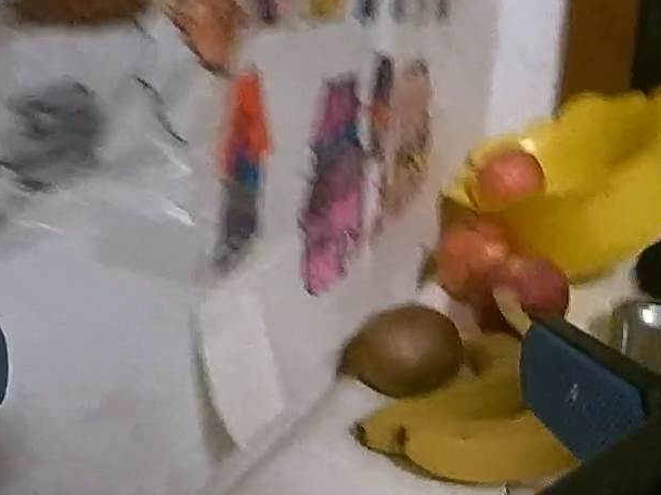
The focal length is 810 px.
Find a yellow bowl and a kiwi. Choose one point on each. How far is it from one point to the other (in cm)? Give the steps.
Yellow bowl: at (579, 225), depth ~ 57.7 cm
Kiwi: at (404, 352), depth ~ 44.1 cm
Offset across the image ~ 16.8 cm
Depth offset = 57.7 - 44.1 = 13.6 cm
Total distance = sqrt(offset across the image**2 + depth offset**2) = sqrt(16.8**2 + 13.6**2) = 21.6 cm
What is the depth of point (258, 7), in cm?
31.5
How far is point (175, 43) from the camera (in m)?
0.27
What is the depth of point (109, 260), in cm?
25.5
